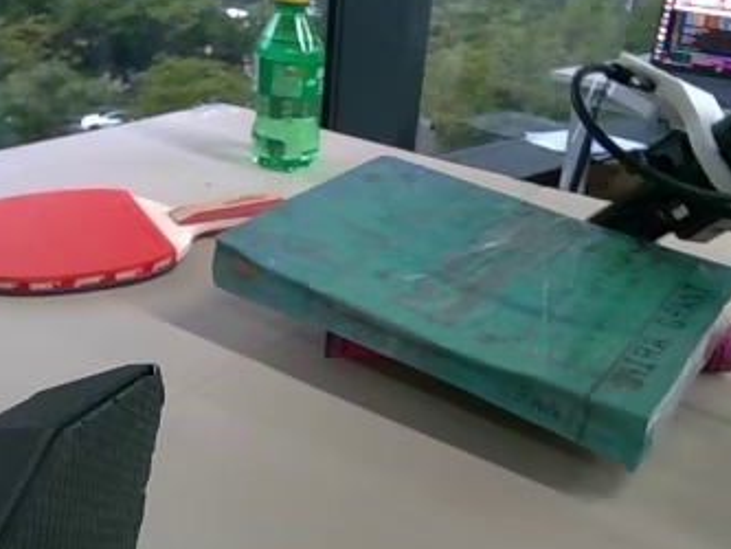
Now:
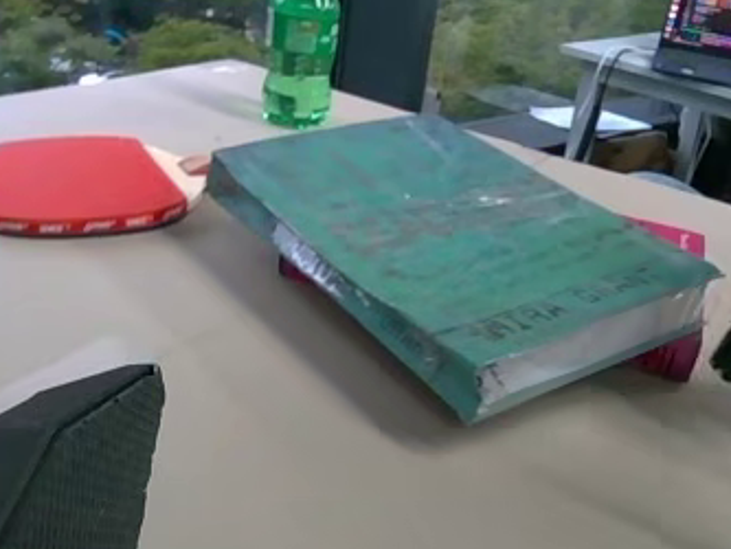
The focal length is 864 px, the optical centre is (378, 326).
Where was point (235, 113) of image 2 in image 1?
[225, 157]
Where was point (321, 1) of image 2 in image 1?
[305, 45]
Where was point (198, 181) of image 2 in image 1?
[188, 230]
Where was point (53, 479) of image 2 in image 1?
on the gripper
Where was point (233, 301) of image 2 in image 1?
[219, 354]
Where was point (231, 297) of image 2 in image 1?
[217, 350]
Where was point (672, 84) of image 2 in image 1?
hidden
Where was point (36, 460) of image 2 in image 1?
on the gripper
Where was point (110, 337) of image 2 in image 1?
hidden
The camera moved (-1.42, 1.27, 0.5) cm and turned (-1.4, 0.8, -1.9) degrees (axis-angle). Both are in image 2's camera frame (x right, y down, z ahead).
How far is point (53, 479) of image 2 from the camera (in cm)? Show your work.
Same point in image 1: it moves with the camera, so can't triangulate
Estimated depth ≈ 7.2 cm
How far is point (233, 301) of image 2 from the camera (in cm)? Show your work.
Same point in image 1: (219, 354)
Lens distortion: small
With the camera's turn undone = (219, 354) rotated by (1.4, -0.8, 1.9) degrees = (206, 327)
Disparity in x = 206 − 233 = -27 px
Pixels from centre = 206 − 378 = -172 px
Depth = (focal length × move right − pixels from centre × move ahead) ÷ disparity = (864 × (-1.42) − (-172) × 0.5) ÷ (-27) = (-1226.88 − (-86)) ÷ (-27) = -1140.88 ÷ (-27) = 42.3 cm
